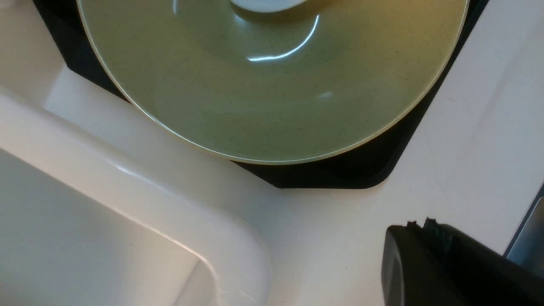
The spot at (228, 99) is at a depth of 258 millimetres.
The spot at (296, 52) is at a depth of 284 millimetres.
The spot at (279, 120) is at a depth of 248 millimetres.
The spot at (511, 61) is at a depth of 297 millimetres.
